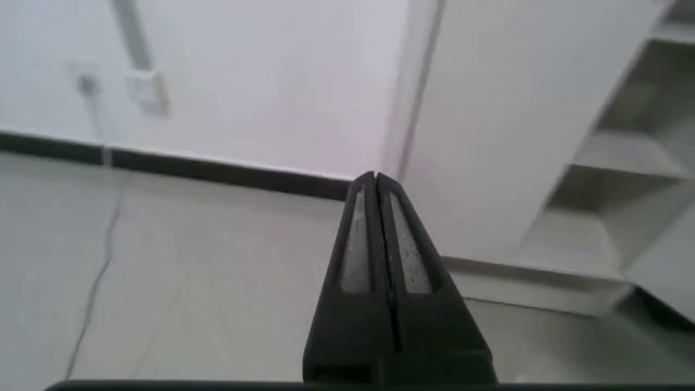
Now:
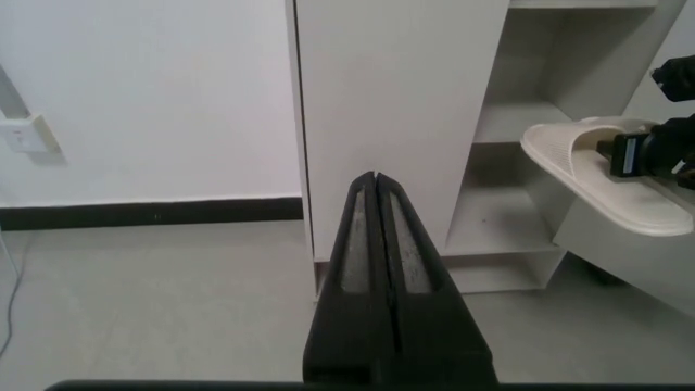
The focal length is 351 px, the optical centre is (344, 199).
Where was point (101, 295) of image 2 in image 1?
[185, 241]
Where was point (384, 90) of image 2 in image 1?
[504, 103]
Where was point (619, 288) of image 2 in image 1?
[685, 334]
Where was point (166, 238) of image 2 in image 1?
[245, 199]
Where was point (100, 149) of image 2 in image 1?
[204, 108]
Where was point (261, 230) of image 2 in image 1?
[331, 208]
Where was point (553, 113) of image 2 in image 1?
[654, 146]
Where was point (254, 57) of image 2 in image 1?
[364, 45]
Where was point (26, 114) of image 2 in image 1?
[149, 68]
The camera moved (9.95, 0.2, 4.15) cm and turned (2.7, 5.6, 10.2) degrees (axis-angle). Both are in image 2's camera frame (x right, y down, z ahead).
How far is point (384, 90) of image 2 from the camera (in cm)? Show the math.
Same point in image 1: (504, 103)
Lens distortion: small
Without the rotation = (504, 103) rotated by (-2.7, -5.6, -10.2) degrees = (446, 101)
Disparity in x = 446 - 384 = 62 px
Pixels from centre = 446 - 344 = 102 px
Depth = (focal length * move right - pixels from centre * move ahead) / disparity = (351 * 9.95 - 102 * 4.15) / 62 = (3492.45 - 423.3) / 62 = 3069.15 / 62 = 49.5 cm
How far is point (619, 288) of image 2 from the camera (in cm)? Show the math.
Same point in image 1: (685, 334)
Lens distortion: too large to triangulate
Estimated depth ≈ 85.3 cm
